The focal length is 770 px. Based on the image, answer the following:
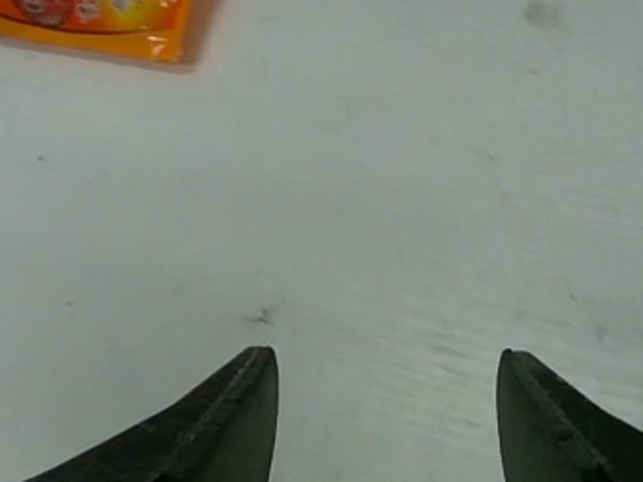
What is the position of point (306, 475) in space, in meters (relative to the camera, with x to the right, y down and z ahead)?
(-0.005, 0.090, 0.291)

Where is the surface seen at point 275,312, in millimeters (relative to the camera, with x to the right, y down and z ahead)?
(-18, 30, 320)

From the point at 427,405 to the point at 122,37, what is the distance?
0.24m

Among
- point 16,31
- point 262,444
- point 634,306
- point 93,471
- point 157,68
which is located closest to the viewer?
point 93,471

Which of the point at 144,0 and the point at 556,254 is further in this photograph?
the point at 144,0

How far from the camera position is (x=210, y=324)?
13.09 inches

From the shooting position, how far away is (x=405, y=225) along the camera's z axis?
12.02 inches

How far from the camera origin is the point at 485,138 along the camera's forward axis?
0.30 meters

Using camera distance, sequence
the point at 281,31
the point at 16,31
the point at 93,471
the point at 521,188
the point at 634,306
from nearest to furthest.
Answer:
the point at 93,471 → the point at 634,306 → the point at 521,188 → the point at 281,31 → the point at 16,31

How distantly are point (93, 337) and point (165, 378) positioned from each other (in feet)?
0.15

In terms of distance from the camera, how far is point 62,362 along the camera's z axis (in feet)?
1.19

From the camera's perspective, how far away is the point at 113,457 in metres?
0.09

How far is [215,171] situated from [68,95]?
0.12m

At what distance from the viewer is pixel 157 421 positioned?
0.10 metres

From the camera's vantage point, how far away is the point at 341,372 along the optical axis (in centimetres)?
29.8

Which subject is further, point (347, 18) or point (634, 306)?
point (347, 18)

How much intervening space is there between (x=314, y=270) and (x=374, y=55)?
3.93 inches

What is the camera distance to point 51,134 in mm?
415

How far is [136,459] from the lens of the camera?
0.09 m

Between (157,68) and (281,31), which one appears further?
(157,68)

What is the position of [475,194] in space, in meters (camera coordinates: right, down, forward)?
(0.061, -0.018, 0.296)

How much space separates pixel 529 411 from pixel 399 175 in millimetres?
214

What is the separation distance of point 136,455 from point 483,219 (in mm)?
219
